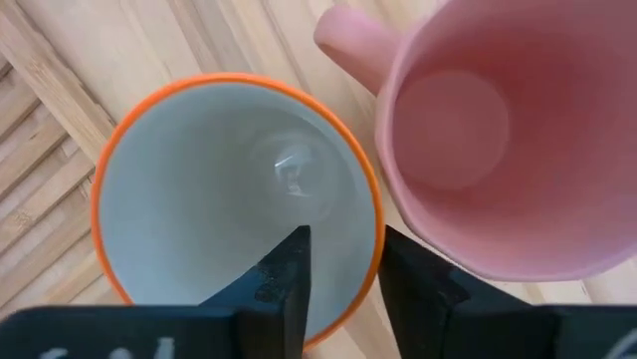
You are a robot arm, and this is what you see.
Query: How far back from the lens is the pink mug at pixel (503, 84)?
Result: Around 159 mm
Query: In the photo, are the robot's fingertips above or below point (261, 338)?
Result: Above
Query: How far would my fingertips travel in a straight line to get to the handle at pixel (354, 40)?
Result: Around 64 mm
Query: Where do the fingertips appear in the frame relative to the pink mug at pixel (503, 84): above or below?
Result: Below
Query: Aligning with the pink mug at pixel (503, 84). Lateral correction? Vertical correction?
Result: Right 82 mm, up 45 mm
